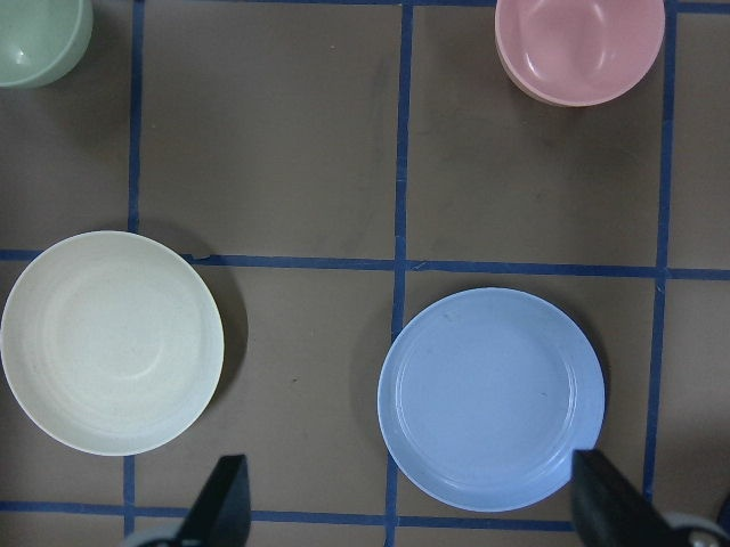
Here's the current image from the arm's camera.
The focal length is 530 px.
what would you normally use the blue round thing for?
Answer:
serving or eating food
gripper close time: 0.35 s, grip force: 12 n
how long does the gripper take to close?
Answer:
0.35 s
If I'm looking through this camera, how far away is pixel [440, 146]?
Answer:
48.4 centimeters
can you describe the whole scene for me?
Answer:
a white plate and a light blue plate sit on a brownish surface marked with a grid of dark blue lines. a pale green cup or bowl and a pink one are partly cut off along the top edge. dark gripper fingers poke in at the bottom.
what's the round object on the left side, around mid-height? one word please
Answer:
plate
